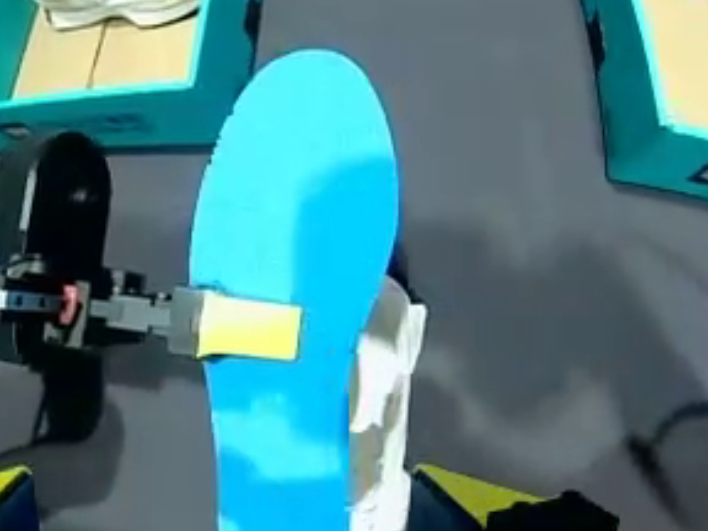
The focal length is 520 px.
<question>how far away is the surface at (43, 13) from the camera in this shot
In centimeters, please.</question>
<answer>I'd estimate 61.6 centimeters.</answer>
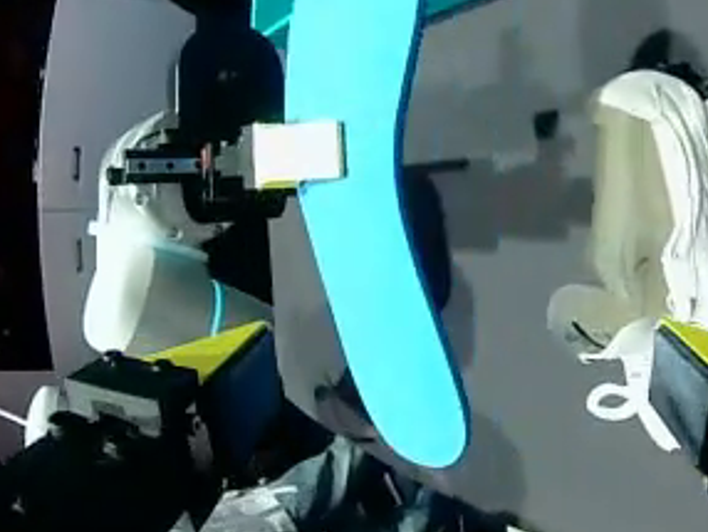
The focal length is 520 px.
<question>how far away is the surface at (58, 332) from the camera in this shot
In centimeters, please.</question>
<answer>I'd estimate 227.1 centimeters.</answer>
